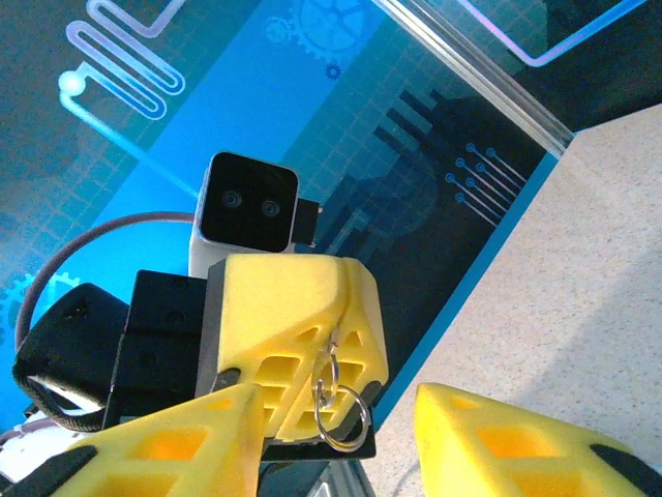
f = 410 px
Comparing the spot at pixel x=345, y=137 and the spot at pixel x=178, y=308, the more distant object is the spot at pixel x=345, y=137.
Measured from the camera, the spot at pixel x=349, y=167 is 0.76 m away.
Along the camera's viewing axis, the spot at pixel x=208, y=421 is 0.07 m out.
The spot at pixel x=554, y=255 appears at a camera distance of 0.58 m.
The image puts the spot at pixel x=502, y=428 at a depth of 0.07 m.
